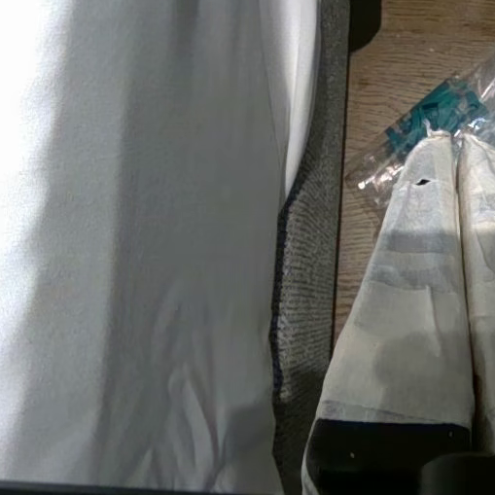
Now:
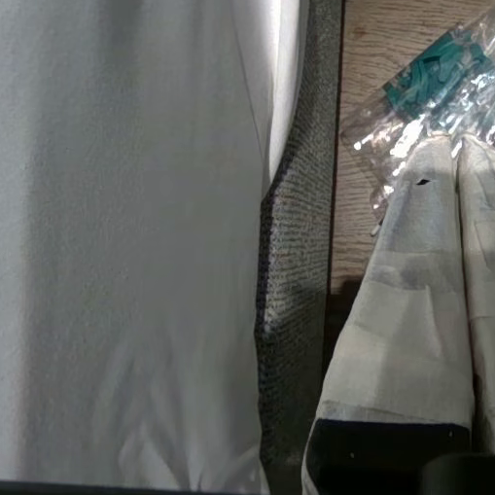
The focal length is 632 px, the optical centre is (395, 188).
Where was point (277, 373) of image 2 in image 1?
[290, 377]
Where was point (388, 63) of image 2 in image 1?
[390, 111]
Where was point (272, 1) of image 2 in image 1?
[293, 33]
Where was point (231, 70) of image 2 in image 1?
[260, 86]
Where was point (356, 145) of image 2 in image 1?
[360, 185]
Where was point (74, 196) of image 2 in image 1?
[150, 152]
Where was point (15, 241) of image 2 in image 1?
[111, 173]
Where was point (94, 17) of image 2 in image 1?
[170, 17]
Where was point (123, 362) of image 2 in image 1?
[176, 304]
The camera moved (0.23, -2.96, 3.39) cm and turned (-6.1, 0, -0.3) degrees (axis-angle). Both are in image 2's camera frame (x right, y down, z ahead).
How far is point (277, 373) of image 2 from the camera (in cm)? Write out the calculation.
Same point in image 1: (290, 377)
Lens distortion: small
Without the rotation = (290, 377) rotated by (6.1, 0, 0.3) degrees = (292, 305)
Parallax in y = 305 - 373 = -68 px
Pixels from centre = 305 - 188 = 117 px
Depth = (focal length * move down - pixels from centre * move ahead) / parallax = (632 * (-2.96) - 117 * 3.39) / (-68) = (-1870.72 - 396.63) / (-68) = -2267.35 / (-68) = 33.3 cm
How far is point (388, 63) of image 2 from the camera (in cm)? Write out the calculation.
Same point in image 1: (390, 111)
Lens distortion: small
Without the rotation = (390, 111) rotated by (6.1, 0, 0.3) degrees = (390, 42)
Parallax in y = 42 - 63 = -21 px
Pixels from centre = 42 - 188 = -146 px
Depth = (focal length * move down - pixels from centre * move ahead) / parallax = (632 * (-2.96) - (-146) * 3.39) / (-21) = (-1870.72 - (-494.94)) / (-21) = -1375.78 / (-21) = 65.5 cm
